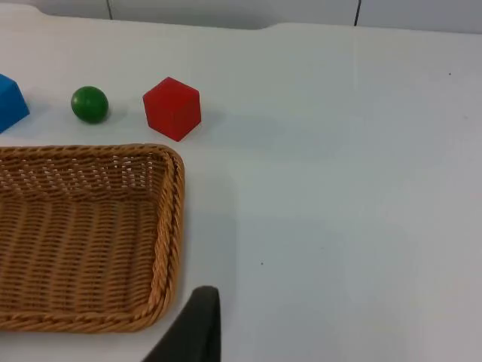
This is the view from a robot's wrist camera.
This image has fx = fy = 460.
What's the grasp width for the green ball?
1: 2 cm 2: 1 cm 3: 4 cm 4: 8 cm
3: 4 cm
Do you think the basket or the green ball is closer to the camera?
1: the green ball 2: the basket
2: the basket
For this image, determine the depth of the red cube.
1: 25 cm 2: 52 cm 3: 222 cm 4: 108 cm
2: 52 cm
